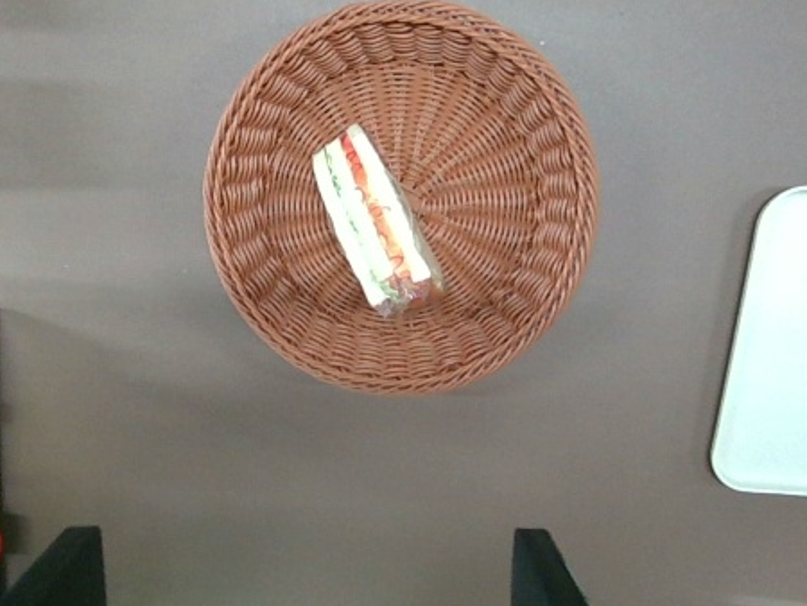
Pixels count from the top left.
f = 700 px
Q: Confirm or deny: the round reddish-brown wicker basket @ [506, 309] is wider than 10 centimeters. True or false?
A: True.
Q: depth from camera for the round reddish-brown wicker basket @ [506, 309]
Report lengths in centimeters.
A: 56.1 centimeters.
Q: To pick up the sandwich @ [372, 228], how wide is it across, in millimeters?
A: 55 millimeters.
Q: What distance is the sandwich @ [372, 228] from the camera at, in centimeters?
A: 48.0 centimeters.
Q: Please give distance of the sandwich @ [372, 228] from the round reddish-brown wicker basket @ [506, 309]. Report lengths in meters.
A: 0.146 meters.
